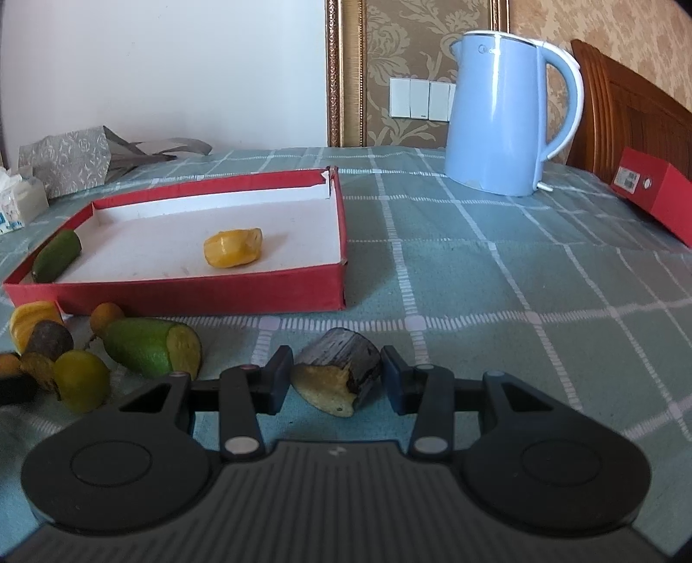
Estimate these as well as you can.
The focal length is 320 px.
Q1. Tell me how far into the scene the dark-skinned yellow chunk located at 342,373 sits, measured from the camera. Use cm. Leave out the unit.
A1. 12.0

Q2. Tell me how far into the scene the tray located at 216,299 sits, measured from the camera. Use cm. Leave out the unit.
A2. 19.0

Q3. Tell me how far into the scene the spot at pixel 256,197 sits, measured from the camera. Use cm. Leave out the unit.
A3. 34.5

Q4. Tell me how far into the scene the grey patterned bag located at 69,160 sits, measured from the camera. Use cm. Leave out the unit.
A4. 45.0

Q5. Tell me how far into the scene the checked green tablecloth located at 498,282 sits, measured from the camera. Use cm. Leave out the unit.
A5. 23.1

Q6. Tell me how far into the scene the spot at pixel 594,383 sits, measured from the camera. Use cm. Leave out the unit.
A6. 14.3

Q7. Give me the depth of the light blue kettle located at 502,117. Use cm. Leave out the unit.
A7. 35.8

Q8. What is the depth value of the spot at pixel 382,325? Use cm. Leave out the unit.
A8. 19.7

